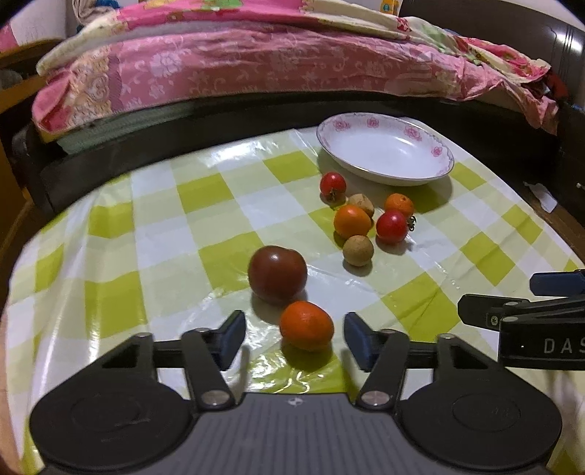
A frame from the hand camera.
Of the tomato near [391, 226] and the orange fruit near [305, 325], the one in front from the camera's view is the orange fruit.
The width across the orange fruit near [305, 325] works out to 35 millimeters.
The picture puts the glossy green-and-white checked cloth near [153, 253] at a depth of 225 millimeters.
